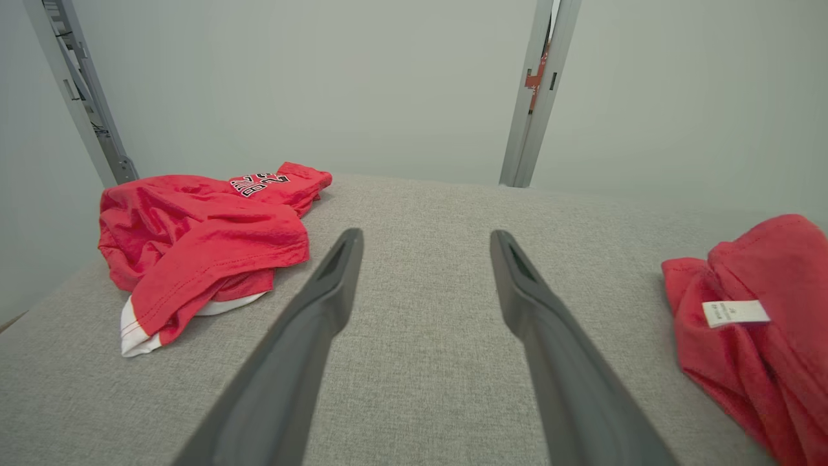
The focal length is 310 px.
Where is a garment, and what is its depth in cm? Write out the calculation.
Pixel: (199, 233)
Endpoints: (110, 273), (305, 230)
Size in the image = sqrt((305 - 110)^2 + (273 - 230)^2) = 200 px
Real size ≈ 15.3 cm
Distance from the camera = focal length * real size / size in the image = 310 * 15.3 / 200 = 23.7 cm
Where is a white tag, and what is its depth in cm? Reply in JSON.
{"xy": [722, 311], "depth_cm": 19.6}
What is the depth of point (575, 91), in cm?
65.3
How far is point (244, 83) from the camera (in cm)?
68.8
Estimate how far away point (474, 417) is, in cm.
18.3
